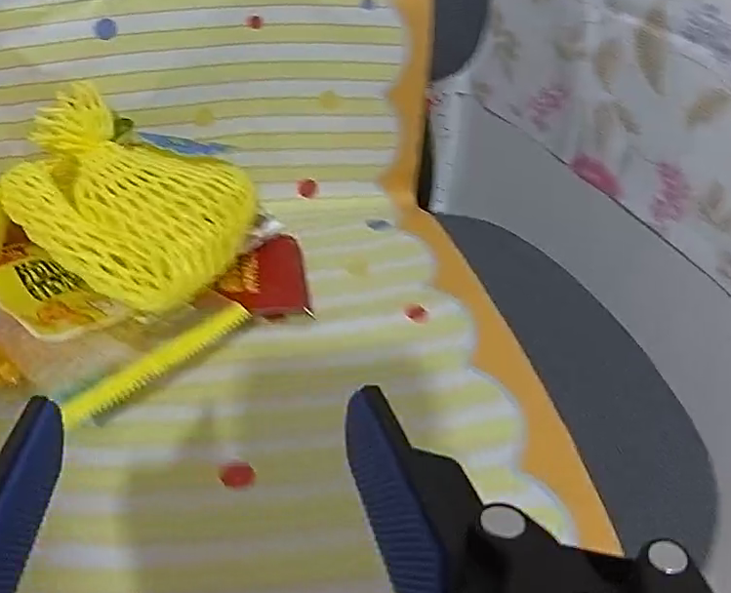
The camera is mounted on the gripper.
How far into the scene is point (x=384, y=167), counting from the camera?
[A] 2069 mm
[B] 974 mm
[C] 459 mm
[C]

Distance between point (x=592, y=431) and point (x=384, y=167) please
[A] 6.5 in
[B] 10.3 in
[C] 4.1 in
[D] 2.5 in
[B]

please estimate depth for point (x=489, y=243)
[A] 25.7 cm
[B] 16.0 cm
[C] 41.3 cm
[C]

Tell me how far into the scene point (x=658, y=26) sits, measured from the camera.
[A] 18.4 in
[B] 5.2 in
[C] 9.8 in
[A]

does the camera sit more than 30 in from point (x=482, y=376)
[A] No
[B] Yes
[A]

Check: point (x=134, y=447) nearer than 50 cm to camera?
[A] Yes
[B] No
[A]

